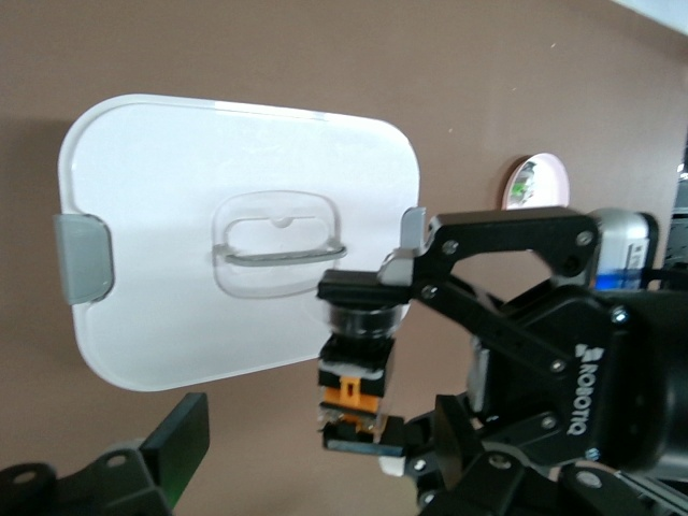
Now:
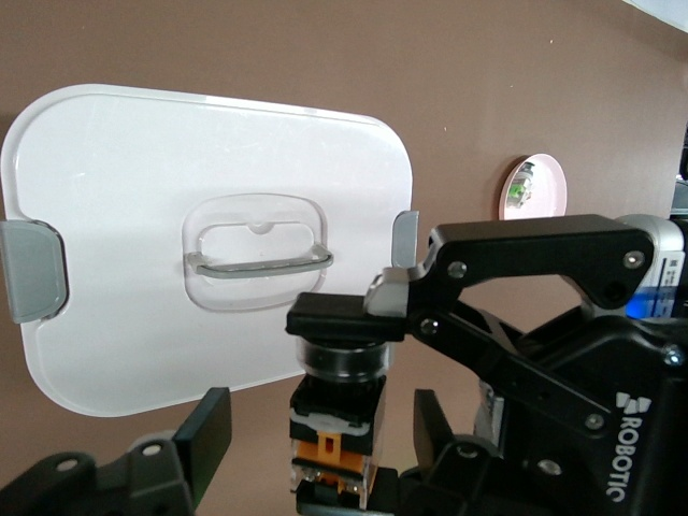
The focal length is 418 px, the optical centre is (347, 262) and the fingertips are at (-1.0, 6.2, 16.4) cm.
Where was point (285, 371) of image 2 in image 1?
[302, 353]
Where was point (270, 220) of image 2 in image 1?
[289, 216]
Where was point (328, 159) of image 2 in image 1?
[342, 160]
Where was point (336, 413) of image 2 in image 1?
[356, 362]
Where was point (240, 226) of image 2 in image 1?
[263, 220]
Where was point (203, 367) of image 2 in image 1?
[232, 347]
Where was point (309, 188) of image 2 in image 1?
[324, 186]
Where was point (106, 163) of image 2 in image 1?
[147, 164]
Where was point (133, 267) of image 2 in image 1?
[170, 256]
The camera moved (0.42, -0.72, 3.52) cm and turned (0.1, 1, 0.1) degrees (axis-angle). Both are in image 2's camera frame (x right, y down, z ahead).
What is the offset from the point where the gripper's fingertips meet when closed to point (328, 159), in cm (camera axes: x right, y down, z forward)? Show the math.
In image 1: (342, 160)
Lens distortion: small
Without the rotation = (342, 160) rotated by (-0.1, -1, -0.1) degrees = (335, 161)
Shift in x = 335 - 328 = 7 px, too small to triangulate
Depth by eye ≈ 36.2 cm
Right of the camera = (x - centre x) × depth / focal length = (328 - 347) × 36.2 / 418 = -1.6 cm
Down from the camera = (y - centre y) × depth / focal length = (159 - 262) × 36.2 / 418 = -8.9 cm
Offset = (right, down, depth) - fingertips = (-1.6, -8.9, 36.2) - (-1.0, 6.2, 16.4) = (-0.6, -15.1, 19.8) cm
Between the fingers? no
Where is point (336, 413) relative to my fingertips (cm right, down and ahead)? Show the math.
In image 1: (356, 362)
Lens distortion: small
Without the rotation = (356, 362) rotated by (-0.1, -1, -0.1) degrees = (349, 363)
Shift in y = 363 - 413 = -50 px
Pixels from centre = 363 - 262 = 101 px
Depth = (focal length × move down - pixels from centre × move ahead) / shift = (418 × (-0.72) - 101 × 3.52) / (-50) = (-300.96 - 355.52) / (-50) = -656.48 / (-50) = 13.1 cm
Right of the camera = (x - centre x) × depth / focal length = (336 - 347) × 13.1 / 418 = -0.3 cm
Down from the camera = (y - centre y) × depth / focal length = (413 - 262) × 13.1 / 418 = 4.7 cm
Offset = (right, down, depth) - fingertips = (-0.3, 4.7, 13.1) - (-1.0, 6.2, 16.4) = (0.7, -1.5, -3.3) cm
Between the fingers? maybe
